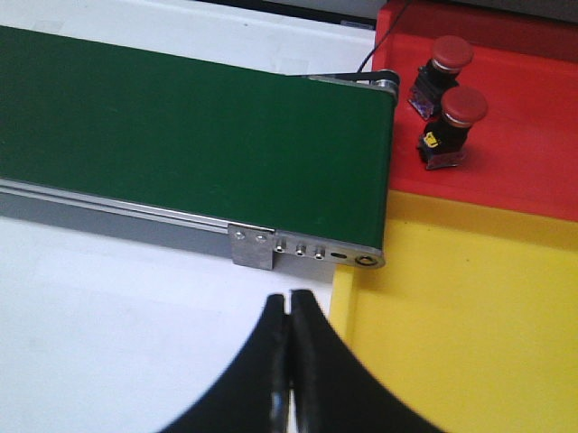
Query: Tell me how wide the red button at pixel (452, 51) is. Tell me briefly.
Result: I'd estimate 3.5 cm.
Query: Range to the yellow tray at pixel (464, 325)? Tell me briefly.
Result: It's roughly 35.7 cm from the lens.
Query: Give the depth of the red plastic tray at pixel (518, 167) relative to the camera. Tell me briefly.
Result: The camera is 43.7 cm from the red plastic tray at pixel (518, 167).
